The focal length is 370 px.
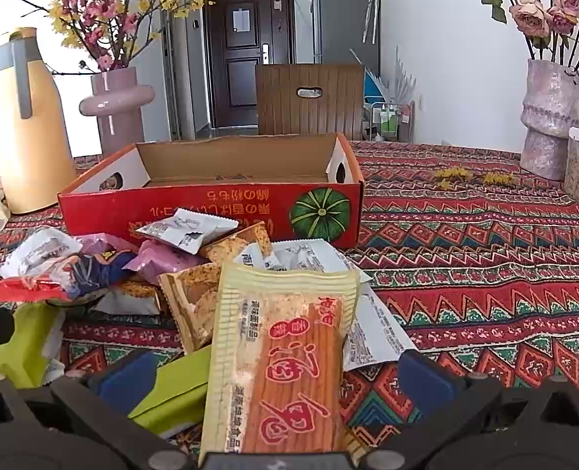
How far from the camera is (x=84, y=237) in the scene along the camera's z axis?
30.3 cm

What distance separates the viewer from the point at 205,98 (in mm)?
4325

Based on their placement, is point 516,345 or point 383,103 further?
point 383,103

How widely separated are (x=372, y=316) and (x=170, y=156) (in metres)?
0.42

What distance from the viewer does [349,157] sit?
42.2 cm

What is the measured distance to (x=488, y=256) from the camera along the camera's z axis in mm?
349

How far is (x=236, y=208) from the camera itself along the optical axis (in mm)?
347

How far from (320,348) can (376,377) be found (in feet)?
0.17

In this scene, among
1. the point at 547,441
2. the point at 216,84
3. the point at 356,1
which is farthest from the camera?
the point at 216,84

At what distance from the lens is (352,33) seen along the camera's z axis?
2.77 m

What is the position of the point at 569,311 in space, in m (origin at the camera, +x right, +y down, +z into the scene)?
(0.255, 0.063, 0.260)

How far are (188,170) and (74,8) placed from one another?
338mm

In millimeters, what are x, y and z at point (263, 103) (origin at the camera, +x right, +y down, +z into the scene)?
(-91, -476, 1276)

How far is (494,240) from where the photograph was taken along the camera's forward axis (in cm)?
37.2

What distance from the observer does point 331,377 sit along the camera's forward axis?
18.0 cm

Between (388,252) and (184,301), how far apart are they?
0.674 ft

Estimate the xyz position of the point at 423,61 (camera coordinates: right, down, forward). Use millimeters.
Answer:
(723, -950, 1762)

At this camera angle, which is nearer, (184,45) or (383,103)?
(383,103)

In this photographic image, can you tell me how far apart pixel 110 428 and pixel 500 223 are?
1.543ft

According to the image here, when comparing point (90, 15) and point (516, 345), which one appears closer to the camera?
point (516, 345)

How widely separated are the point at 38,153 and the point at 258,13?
15.067 ft

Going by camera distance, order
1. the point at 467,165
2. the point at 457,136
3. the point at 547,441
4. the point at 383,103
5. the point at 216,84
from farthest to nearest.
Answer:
the point at 216,84 → the point at 383,103 → the point at 457,136 → the point at 467,165 → the point at 547,441

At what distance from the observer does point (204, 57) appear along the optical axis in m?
4.20
